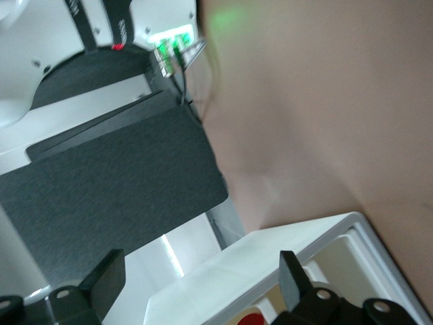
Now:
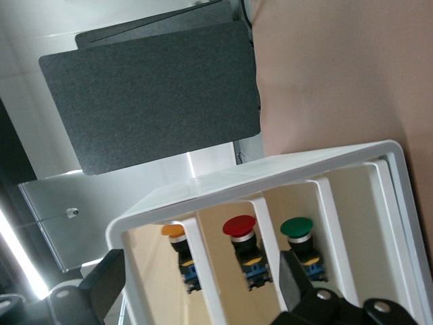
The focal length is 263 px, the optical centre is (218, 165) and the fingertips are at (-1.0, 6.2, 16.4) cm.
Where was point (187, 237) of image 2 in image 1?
out of view
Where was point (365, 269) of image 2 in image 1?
out of view
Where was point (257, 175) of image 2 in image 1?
[254, 276]
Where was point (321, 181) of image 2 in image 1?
[310, 265]
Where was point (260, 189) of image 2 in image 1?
[261, 292]
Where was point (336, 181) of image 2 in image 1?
[322, 258]
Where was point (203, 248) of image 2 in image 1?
out of view
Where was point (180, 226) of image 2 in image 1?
out of view
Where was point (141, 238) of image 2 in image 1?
out of view
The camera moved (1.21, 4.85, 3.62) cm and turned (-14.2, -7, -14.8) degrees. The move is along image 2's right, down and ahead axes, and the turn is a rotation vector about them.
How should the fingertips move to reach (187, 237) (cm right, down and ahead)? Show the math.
Same point in image 1: out of view, so can't triangulate
Estimated depth ≈ 23.0 cm
Right of the camera = (x − centre x) × depth / focal length = (187 − 218) × 23.0 / 263 = -2.7 cm
Down from the camera = (y − centre y) × depth / focal length = (237 − 165) × 23.0 / 263 = 6.3 cm
Offset = (right, down, depth) − fingertips = (-2.7, 6.3, 23.0) − (-1.0, 6.2, 16.4) = (-1.7, 0.1, 6.6) cm
Between the fingers? no
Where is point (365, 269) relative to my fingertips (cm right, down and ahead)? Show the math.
Same point in image 1: out of view, so can't triangulate
Estimated depth ≈ 31.5 cm
Right of the camera ≈ 17.7 cm
Down from the camera ≈ 12.6 cm
Offset = (right, down, depth) − fingertips = (17.7, 12.6, 31.5) − (-1.0, 6.2, 16.4) = (18.7, 6.4, 15.1) cm
Between the fingers? no
